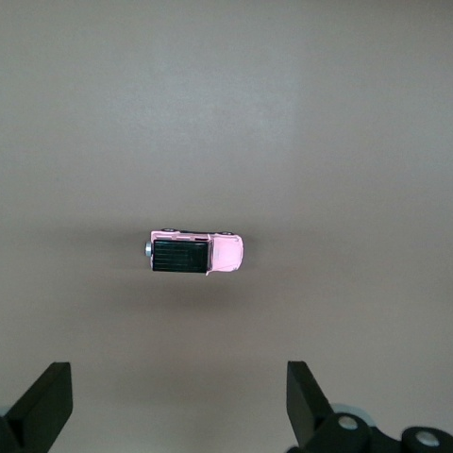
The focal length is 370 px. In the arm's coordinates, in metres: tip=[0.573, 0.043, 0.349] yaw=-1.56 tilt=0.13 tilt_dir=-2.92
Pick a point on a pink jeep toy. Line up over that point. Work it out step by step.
Pink jeep toy: at (176, 250)
Where the gripper would land: (188, 220)
Offset right in the image ≈ -0.016 m
Offset up in the image ≈ -0.030 m
Image right, in the arm's axes = (cos(yaw), sin(yaw)) = (cos(-1.56), sin(-1.56)) = (0.011, -1.000)
Image up, in the arm's axes = (-sin(yaw), cos(yaw)) = (1.000, 0.011)
Move = offset right × image right + offset up × image up = -0.016 × (0.011, -1.000) + (-0.030) × (1.000, 0.011) = (-0.030, 0.016) m
Goal = tip + move = (0.573, 0.043) + (-0.030, 0.016) = (0.543, 0.059) m
Distance to move = √((-0.030)² + 0.016²) = 0.034 m
Lined up before the move (within 0.02 m)? 0.034 ≥ 0.02, so no
